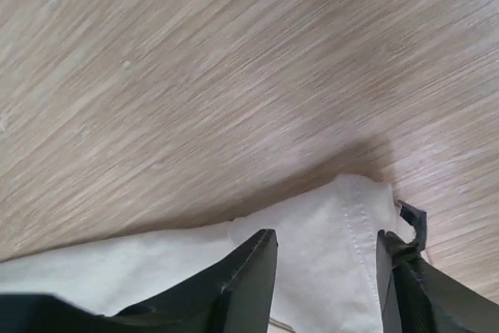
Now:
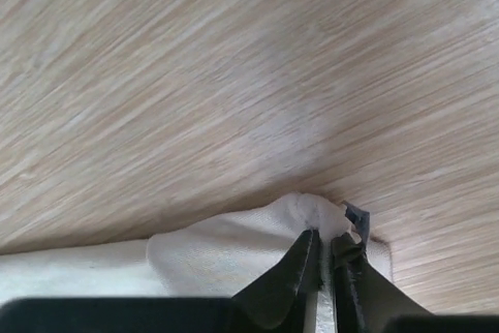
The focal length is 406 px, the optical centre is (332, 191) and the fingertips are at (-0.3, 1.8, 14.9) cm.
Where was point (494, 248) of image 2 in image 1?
out of view
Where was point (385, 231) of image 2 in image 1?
[428, 206]
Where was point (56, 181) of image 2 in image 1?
[179, 169]
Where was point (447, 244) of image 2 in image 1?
[478, 216]
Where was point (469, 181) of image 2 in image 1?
[494, 160]
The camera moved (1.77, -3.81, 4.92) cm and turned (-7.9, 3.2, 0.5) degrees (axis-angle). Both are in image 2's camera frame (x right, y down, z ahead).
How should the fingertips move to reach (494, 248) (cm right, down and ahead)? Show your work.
In image 1: out of view, so can't triangulate
Estimated depth ≈ 16.0 cm
Right of the camera = (x − centre x) × depth / focal length = (494 − 332) × 16.0 / 406 = 6.4 cm
Down from the camera = (y − centre y) × depth / focal length = (248 − 191) × 16.0 / 406 = 2.2 cm
Offset = (right, down, depth) − fingertips = (6.4, 2.2, 16.0) − (-0.3, 1.8, 14.9) = (6.7, 0.4, 1.1) cm
Between the fingers? no
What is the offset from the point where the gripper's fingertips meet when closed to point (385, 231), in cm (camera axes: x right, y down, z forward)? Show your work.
In image 1: (428, 206)
Lens distortion: small
With the camera's turn undone = (428, 206) rotated by (7.9, -3.2, -0.5) degrees = (405, 149)
Shift in y = 149 − 231 = -82 px
Pixels from centre = 149 − 191 = -42 px
Depth = (focal length × move down − pixels from centre × move ahead) / shift = (406 × (-3.81) − (-42) × 4.92) / (-82) = (-1546.86 − (-206.64)) / (-82) = -1340.22 / (-82) = 16.3 cm
Right of the camera = (x − centre x) × depth / focal length = (385 − 332) × 16.3 / 406 = 2.1 cm
Down from the camera = (y − centre y) × depth / focal length = (231 − 191) × 16.3 / 406 = 1.6 cm
Offset = (right, down, depth) − fingertips = (2.1, 1.6, 16.3) − (-0.3, 1.8, 14.9) = (2.4, -0.2, 1.4) cm
Between the fingers? maybe
